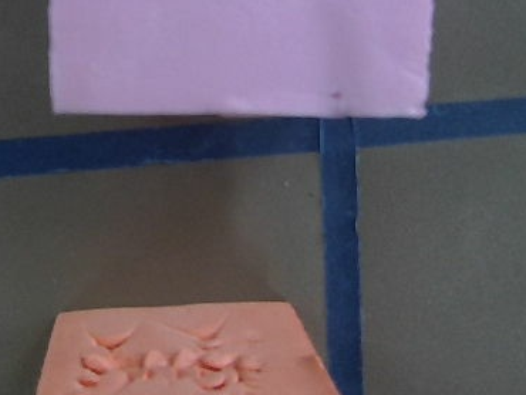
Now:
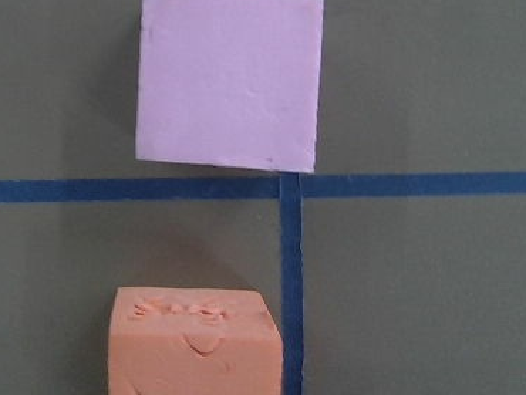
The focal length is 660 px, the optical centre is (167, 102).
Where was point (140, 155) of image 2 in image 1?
[61, 104]
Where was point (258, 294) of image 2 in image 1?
[289, 308]
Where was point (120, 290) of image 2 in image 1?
[59, 320]
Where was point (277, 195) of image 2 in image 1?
[317, 146]
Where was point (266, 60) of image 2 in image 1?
out of view
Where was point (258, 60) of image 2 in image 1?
out of view
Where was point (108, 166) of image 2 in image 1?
[25, 116]
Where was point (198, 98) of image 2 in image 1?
out of view
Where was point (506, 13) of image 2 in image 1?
out of view
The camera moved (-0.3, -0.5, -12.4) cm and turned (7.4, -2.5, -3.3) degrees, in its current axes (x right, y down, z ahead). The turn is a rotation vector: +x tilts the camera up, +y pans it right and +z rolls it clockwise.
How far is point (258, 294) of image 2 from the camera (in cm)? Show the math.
In image 1: (289, 308)
Lens distortion: small
Without the rotation = (289, 308) rotated by (-7.4, 2.5, 3.3) degrees = (311, 417)
Shift in y = 417 - 294 = 123 px
Pixels from centre = 417 - 102 = 315 px
Depth = (focal length × move down - pixels from centre × move ahead) / shift = (660 × (-0.5) - 315 × (-12.4)) / 123 = (-330 - (-3906)) / 123 = 3576 / 123 = 29.1 cm
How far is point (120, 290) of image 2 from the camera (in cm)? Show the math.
In image 1: (59, 320)
Lens distortion: small
Without the rotation = (59, 320) rotated by (-7.4, 2.5, 3.3) degrees = (68, 411)
Shift in y = 411 - 290 = 121 px
Pixels from centre = 411 - 102 = 309 px
Depth = (focal length × move down - pixels from centre × move ahead) / shift = (660 × (-0.5) - 309 × (-12.4)) / 121 = (-330 - (-3831.6)) / 121 = 3501.6 / 121 = 28.9 cm
